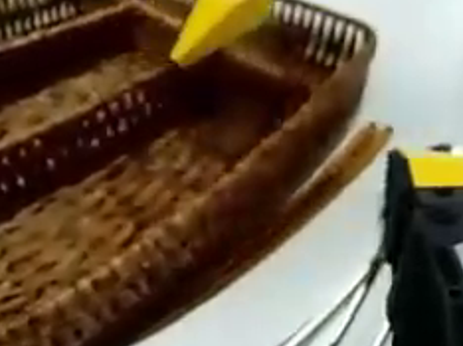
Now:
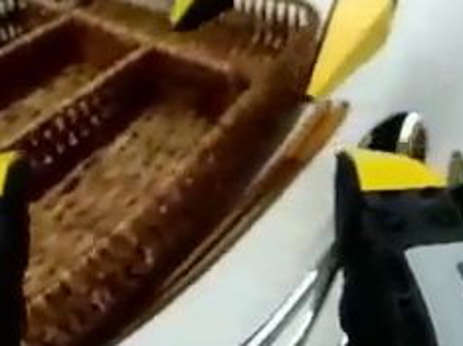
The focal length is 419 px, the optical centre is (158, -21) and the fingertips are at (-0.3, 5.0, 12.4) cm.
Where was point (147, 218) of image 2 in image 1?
[206, 213]
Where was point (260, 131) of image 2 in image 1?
[312, 142]
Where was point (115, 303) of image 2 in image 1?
[150, 295]
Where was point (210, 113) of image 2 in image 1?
[272, 118]
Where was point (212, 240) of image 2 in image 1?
[256, 242]
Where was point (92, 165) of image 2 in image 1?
[137, 155]
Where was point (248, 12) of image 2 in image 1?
[305, 26]
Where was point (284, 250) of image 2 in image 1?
[320, 263]
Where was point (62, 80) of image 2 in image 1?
[114, 66]
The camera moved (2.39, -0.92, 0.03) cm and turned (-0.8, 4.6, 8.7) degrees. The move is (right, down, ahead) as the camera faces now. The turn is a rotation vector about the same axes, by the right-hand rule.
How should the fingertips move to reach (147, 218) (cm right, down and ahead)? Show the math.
In image 1: (206, 213)
Lens distortion: too large to triangulate
Estimated depth ≈ 14.8 cm
Right of the camera ≈ -0.4 cm
Down from the camera ≈ 9.6 cm
Offset = (right, down, depth) - fingertips = (-0.4, 9.6, 14.8) - (-0.3, 5.0, 12.4) = (-0.1, 4.6, 2.4) cm
Between the fingers? no
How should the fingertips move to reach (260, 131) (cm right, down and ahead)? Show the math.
In image 1: (312, 142)
Lens distortion: too large to triangulate
Estimated depth ≈ 21.5 cm
Right of the camera ≈ 5.6 cm
Down from the camera ≈ 8.4 cm
Offset = (right, down, depth) - fingertips = (5.6, 8.4, 21.5) - (-0.3, 5.0, 12.4) = (5.9, 3.4, 9.1) cm
Between the fingers? no
